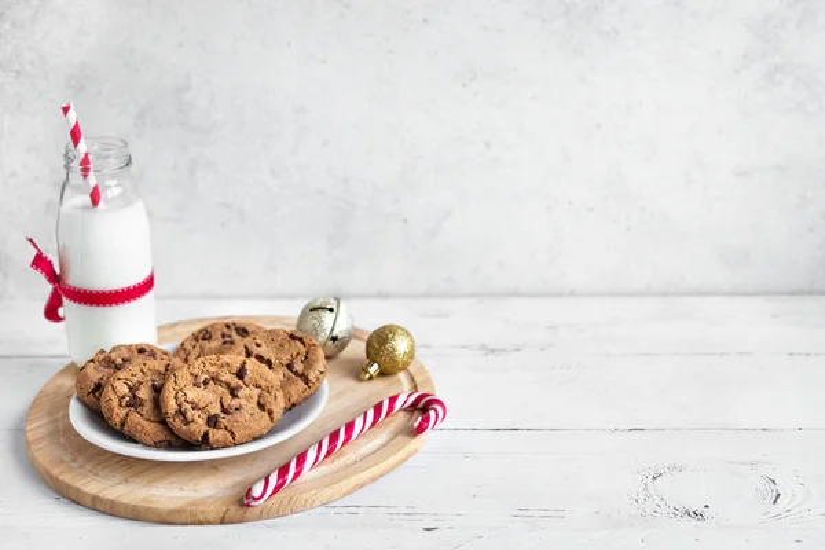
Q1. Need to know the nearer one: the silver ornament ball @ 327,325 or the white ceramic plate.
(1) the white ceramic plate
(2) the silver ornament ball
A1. (1)

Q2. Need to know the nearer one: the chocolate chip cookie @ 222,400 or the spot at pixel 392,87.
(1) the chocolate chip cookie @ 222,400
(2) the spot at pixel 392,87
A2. (1)

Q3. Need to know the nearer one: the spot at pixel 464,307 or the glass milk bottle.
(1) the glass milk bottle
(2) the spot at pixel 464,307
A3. (1)

